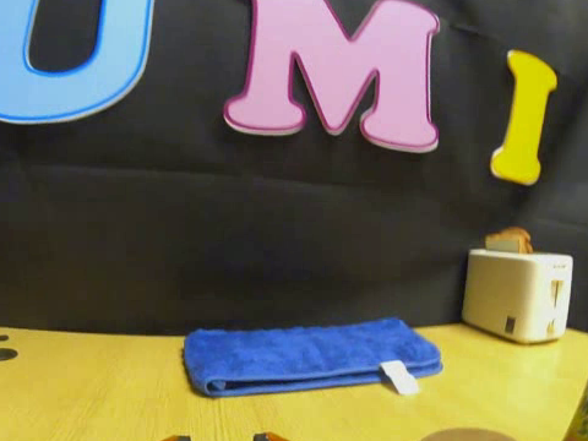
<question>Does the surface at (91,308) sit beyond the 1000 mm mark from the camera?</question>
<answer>Nope.</answer>
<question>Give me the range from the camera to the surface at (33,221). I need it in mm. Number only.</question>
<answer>463</answer>
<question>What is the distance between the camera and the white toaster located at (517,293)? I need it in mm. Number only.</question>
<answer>565</answer>
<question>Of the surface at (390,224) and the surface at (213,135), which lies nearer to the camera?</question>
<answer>surface at (213,135)</answer>
